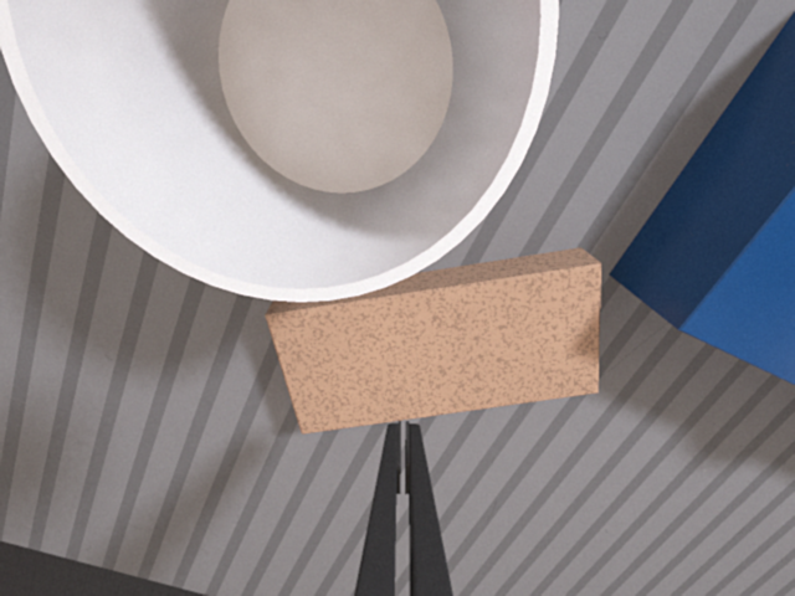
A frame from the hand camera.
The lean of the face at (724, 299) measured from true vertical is 90 degrees.
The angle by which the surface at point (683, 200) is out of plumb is 0 degrees.
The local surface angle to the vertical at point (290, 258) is 1 degree.
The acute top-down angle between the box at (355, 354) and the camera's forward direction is 83 degrees.
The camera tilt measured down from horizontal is 66 degrees.
